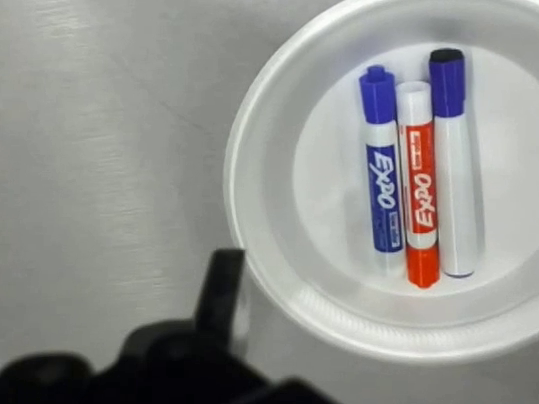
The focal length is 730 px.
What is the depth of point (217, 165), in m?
0.410
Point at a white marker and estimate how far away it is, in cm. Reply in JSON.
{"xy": [453, 149], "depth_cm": 38.2}
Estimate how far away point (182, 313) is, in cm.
45.5
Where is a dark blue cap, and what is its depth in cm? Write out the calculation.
Pixel: (444, 59)
Opposite edges: (446, 48), (449, 117)
Apparent size = √((449 - 446)² + (117 - 48)²) = 69 px
Physical size ≈ 3.4 cm
Distance = focal length × physical size / apparent size = 730 × 3.4 / 69 = 36.0 cm
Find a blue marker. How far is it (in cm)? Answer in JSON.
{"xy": [378, 79], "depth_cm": 37.1}
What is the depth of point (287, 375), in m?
0.474
